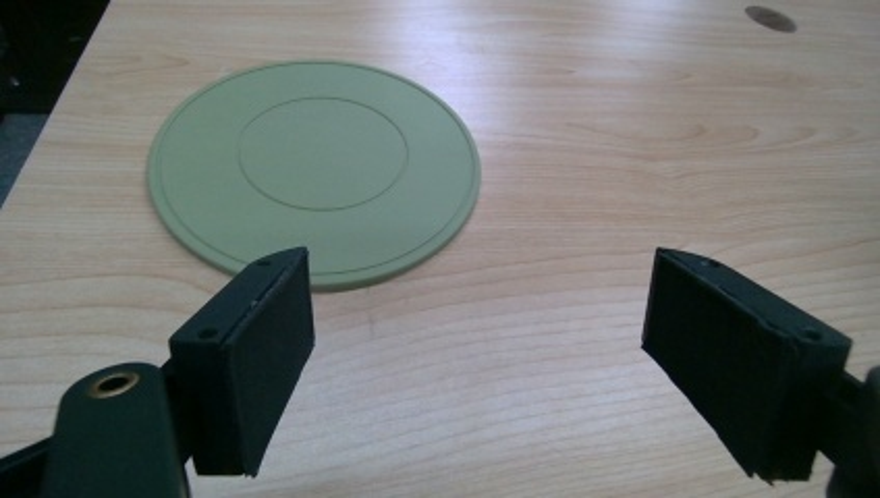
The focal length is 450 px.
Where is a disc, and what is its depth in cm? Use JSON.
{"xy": [314, 169], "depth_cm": 21.7}
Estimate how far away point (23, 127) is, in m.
1.007
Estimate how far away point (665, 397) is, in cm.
17.8
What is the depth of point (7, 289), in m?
0.165
